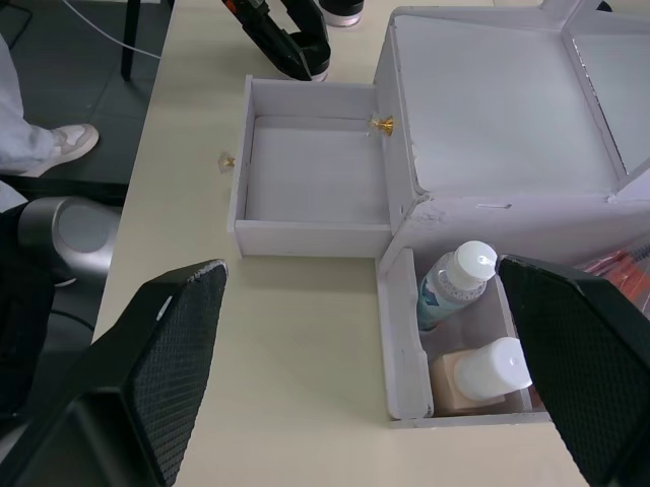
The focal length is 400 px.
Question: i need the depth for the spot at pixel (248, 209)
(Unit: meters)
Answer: approx. 0.337 m

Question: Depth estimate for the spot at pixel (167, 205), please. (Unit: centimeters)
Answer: approx. 33.3 cm

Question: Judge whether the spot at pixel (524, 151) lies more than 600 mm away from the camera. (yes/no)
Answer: no

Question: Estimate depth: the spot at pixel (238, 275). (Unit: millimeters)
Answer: approx. 315 mm

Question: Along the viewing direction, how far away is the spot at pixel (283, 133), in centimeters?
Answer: approx. 37.6 cm

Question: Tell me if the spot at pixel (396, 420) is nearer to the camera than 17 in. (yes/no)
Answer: yes

